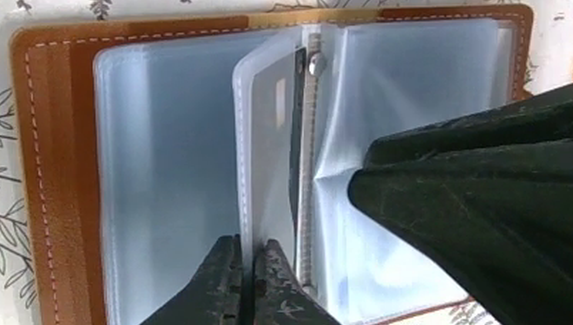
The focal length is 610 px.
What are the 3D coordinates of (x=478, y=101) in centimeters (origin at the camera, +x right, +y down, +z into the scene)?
(6.1, -1.9, 19.9)

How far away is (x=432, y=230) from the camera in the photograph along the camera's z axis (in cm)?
16.3

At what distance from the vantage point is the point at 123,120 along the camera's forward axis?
14.7 cm

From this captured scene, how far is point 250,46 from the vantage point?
0.159m

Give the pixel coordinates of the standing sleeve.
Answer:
[271,133]

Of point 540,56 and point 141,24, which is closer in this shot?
point 141,24

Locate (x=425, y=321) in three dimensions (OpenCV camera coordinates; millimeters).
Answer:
(52, 60, 235)

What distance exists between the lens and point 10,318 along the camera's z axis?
0.490ft

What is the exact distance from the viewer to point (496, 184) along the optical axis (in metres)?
0.142

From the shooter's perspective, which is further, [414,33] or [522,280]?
[414,33]

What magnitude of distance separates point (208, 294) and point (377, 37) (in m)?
0.100

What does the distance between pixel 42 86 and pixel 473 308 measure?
188 millimetres

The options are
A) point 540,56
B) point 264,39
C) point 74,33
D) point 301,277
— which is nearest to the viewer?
point 74,33

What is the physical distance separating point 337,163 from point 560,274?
6.6 cm

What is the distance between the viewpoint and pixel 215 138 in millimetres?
160

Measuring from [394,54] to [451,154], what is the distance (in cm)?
3.7

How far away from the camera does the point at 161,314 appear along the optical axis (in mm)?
94

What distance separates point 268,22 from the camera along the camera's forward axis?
0.542ft
